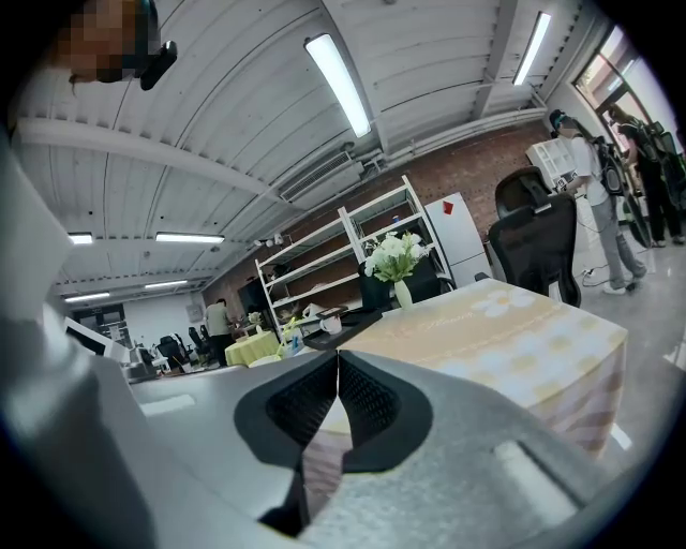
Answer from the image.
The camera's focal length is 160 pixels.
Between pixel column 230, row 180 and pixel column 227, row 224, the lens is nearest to pixel column 230, row 180.
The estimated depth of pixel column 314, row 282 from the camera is 10.4 ft.
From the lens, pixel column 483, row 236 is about 6.7 ft away.
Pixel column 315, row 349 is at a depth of 1.9 ft.
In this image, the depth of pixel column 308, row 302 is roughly 10.4 ft.
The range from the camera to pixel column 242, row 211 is 8.3 ft.
